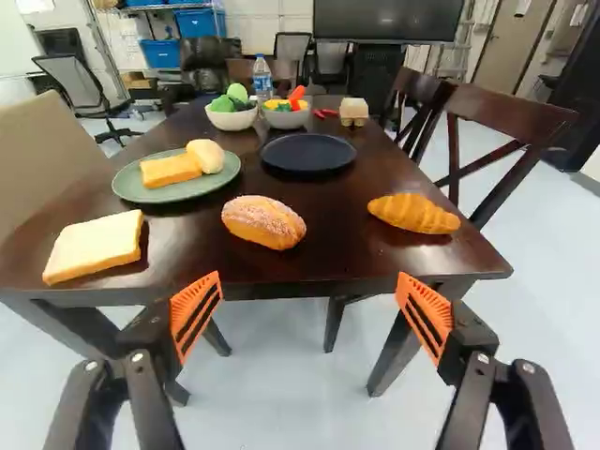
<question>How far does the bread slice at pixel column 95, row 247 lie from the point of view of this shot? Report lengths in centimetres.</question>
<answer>29.8 cm</answer>
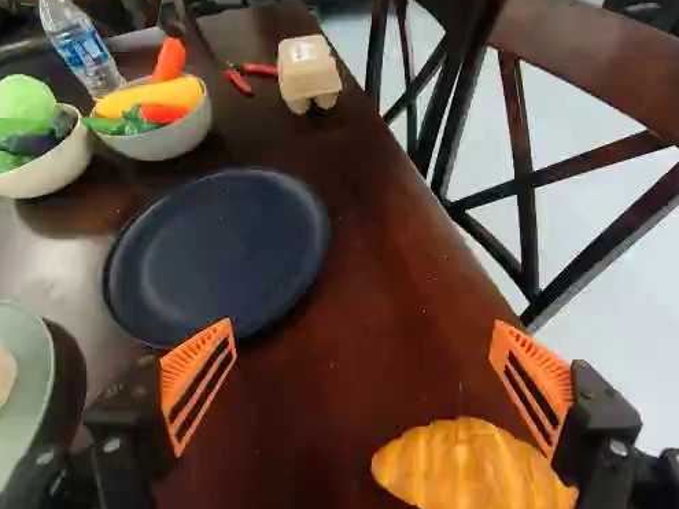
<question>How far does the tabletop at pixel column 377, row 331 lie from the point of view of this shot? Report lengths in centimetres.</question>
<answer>31.2 cm</answer>
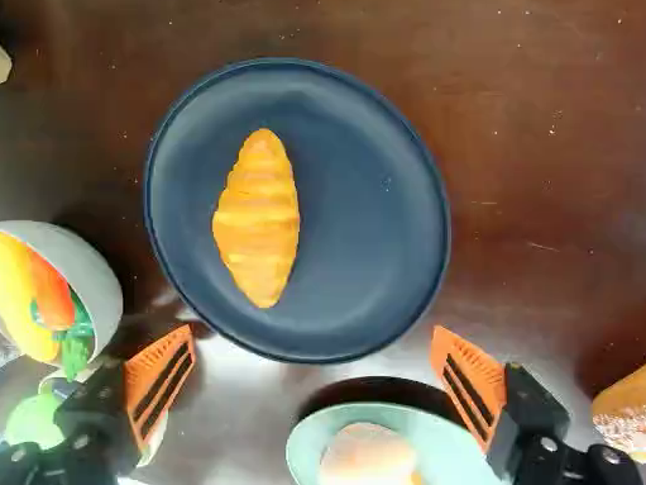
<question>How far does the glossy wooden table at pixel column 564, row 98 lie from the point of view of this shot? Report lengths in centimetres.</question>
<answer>18.8 cm</answer>
